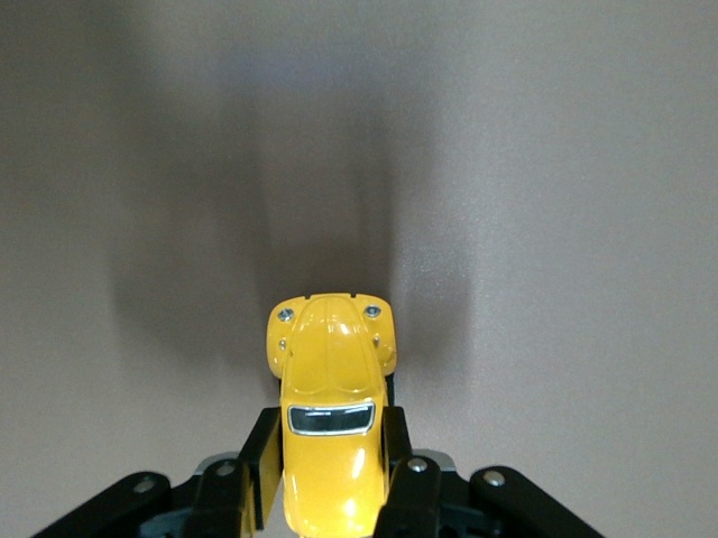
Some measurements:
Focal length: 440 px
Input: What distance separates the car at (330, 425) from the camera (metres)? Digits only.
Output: 0.13
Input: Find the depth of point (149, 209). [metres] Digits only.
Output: 0.16
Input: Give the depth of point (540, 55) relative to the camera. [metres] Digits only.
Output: 0.15
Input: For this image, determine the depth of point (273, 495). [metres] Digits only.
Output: 0.14
